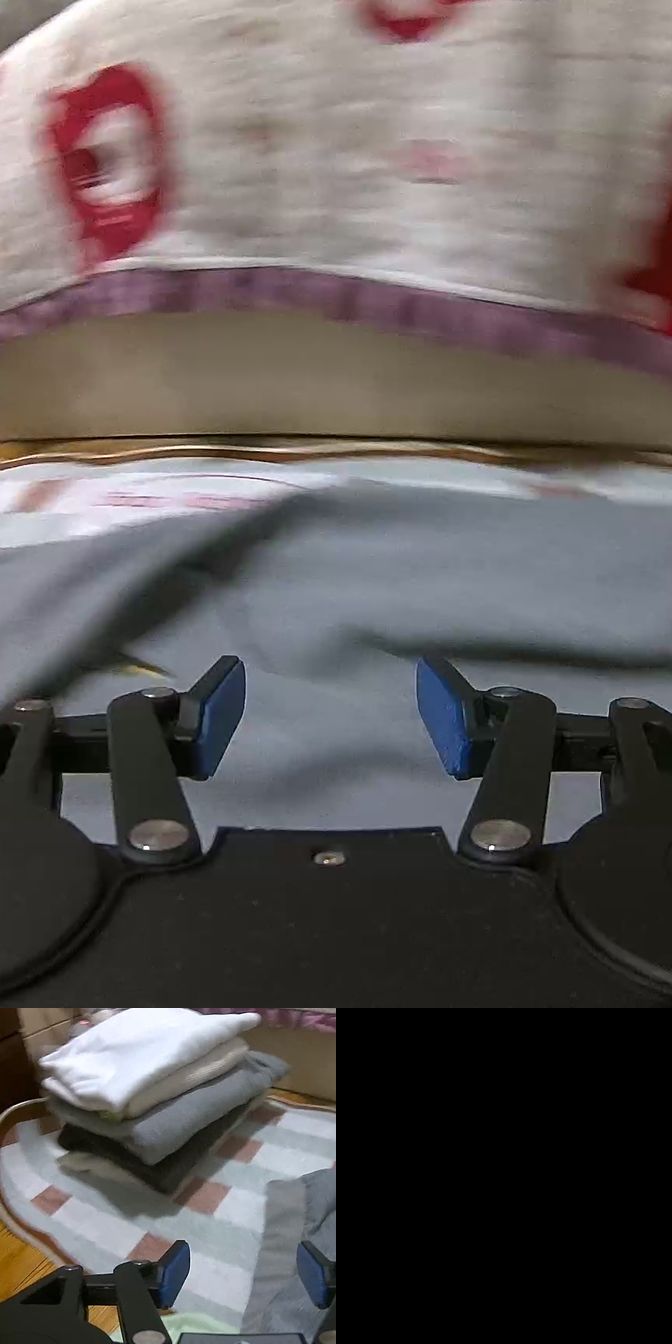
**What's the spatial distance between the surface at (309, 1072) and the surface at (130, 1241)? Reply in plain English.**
They're about 0.546 m apart.

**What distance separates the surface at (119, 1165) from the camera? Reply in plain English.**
It's 0.513 m away.

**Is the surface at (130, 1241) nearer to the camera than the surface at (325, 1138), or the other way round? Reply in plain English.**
The surface at (130, 1241), by the look of it.

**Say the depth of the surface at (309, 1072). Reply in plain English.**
Its depth is about 0.655 m.

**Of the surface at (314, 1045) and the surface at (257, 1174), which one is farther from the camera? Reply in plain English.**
I'd go with the surface at (314, 1045).

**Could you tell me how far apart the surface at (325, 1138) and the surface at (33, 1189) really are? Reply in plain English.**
Straight line: 0.565 m.

